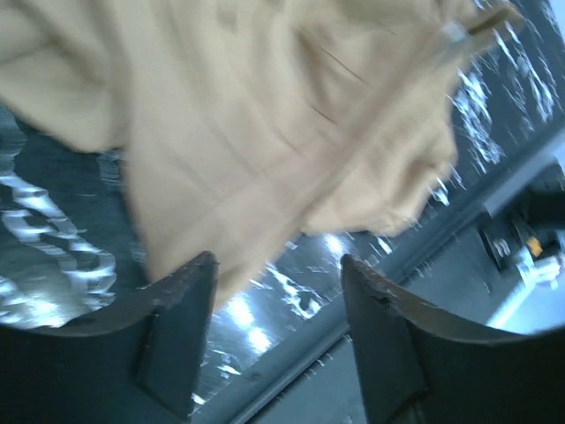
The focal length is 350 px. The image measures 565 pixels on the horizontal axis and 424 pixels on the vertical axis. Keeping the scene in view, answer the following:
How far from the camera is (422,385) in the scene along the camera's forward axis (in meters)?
0.063

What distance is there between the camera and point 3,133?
22.8 centimetres

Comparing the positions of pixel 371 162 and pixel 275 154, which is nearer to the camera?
pixel 275 154

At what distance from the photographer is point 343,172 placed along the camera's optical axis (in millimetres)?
263

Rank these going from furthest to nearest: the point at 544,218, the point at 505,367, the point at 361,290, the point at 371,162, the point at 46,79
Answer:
the point at 544,218 > the point at 371,162 > the point at 46,79 > the point at 361,290 > the point at 505,367

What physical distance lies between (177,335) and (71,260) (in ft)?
0.620

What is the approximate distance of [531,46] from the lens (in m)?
0.502

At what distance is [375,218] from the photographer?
0.318 m

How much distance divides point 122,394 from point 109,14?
8.92 inches

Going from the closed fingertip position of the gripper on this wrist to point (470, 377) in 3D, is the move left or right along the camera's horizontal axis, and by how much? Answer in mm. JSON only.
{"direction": "right", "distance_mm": 30}

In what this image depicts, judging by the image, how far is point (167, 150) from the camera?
22.7cm

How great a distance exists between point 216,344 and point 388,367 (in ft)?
0.737

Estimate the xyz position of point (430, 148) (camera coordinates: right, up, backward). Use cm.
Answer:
(14.4, 6.5, -33.6)

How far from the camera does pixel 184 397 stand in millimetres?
101

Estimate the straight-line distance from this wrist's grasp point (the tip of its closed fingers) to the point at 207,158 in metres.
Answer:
0.117

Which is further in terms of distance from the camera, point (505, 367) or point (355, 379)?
point (355, 379)

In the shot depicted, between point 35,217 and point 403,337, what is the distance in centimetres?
25.3

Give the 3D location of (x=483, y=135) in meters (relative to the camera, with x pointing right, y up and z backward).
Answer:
(0.258, 0.103, -0.441)

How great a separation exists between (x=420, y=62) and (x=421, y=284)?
0.772ft

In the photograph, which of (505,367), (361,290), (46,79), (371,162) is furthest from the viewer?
(371,162)

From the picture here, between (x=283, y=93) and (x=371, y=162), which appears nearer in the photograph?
(x=283, y=93)

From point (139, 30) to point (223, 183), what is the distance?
10.9 cm

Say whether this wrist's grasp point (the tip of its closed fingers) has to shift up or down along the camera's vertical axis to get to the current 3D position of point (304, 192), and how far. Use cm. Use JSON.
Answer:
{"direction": "up", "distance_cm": 3.6}

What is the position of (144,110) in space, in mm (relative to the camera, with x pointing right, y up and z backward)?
(-90, 67, -220)

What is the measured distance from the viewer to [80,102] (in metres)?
0.228

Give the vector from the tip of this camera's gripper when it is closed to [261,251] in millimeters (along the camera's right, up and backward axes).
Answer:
(-14, -7, -99)

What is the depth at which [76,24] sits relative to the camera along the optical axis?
0.213 meters
